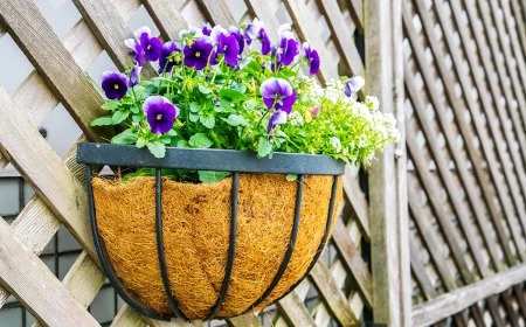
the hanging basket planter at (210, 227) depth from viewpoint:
131.0 centimetres
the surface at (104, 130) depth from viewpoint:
143.4 centimetres
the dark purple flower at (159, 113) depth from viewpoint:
126.5 centimetres
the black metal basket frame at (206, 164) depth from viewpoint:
129.2 centimetres
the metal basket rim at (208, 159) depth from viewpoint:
129.4 centimetres
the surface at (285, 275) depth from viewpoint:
142.7 centimetres
